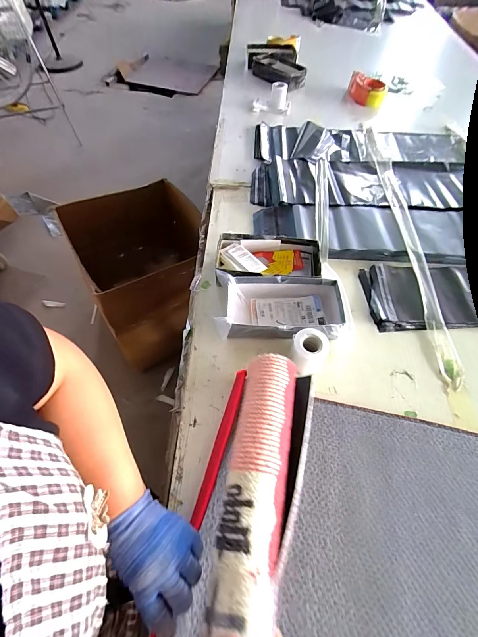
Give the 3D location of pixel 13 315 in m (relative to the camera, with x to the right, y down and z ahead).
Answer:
(-0.209, -0.003, 0.278)

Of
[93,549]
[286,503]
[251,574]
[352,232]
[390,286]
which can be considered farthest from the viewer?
[352,232]

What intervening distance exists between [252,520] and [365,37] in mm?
1814

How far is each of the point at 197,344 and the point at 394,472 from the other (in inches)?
15.08

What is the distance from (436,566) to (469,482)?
0.413ft

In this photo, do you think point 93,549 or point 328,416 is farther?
point 328,416

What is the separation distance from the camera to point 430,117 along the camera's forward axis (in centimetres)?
96.7

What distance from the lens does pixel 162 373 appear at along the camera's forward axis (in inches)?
55.96

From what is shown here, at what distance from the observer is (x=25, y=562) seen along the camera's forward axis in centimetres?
18.5

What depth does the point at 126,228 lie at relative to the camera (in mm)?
1407

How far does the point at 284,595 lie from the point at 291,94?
1292mm

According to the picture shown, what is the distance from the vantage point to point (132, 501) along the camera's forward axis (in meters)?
0.365

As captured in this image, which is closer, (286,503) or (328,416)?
(286,503)

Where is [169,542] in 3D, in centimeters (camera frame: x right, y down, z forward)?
(-7.9, 25.6, 34.3)

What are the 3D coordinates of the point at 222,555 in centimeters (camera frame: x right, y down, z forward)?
(-1.8, 25.8, 32.6)

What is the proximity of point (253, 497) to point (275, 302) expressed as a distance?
35.6 centimetres

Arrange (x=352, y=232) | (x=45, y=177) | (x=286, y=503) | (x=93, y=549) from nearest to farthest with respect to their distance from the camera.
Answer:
(x=93, y=549), (x=286, y=503), (x=352, y=232), (x=45, y=177)

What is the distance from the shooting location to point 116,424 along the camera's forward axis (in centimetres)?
37.8

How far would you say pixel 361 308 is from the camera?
613 mm

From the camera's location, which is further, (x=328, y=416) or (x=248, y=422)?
(x=328, y=416)

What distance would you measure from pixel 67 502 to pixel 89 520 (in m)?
0.029

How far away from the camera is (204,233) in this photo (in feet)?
2.442

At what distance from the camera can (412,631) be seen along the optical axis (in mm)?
361
